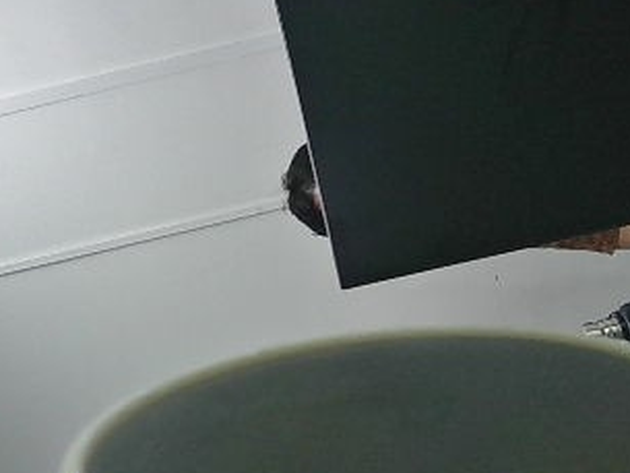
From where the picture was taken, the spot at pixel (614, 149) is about 68.0 centimeters away.
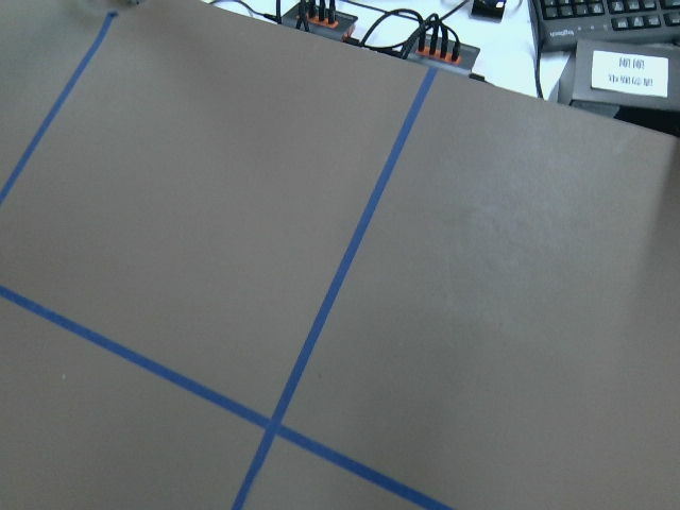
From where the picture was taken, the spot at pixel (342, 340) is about 46.1 centimeters away.
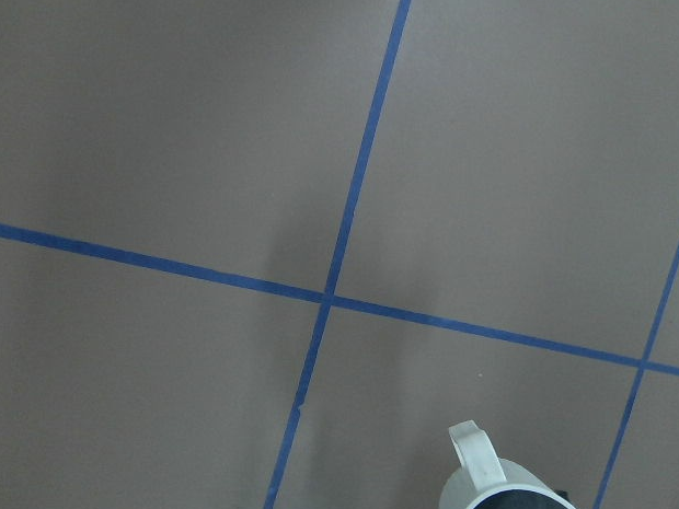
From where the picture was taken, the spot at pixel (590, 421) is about 54.4 centimeters away.
